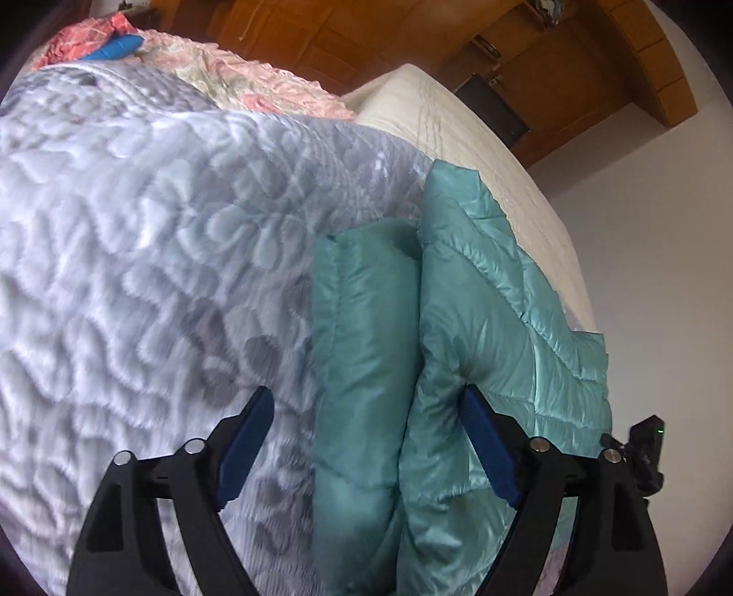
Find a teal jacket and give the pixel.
(463, 349)
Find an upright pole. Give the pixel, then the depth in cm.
not visible
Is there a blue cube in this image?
nope
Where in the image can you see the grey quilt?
(138, 257)
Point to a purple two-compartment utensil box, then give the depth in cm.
not in view
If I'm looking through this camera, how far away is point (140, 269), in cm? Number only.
8.3
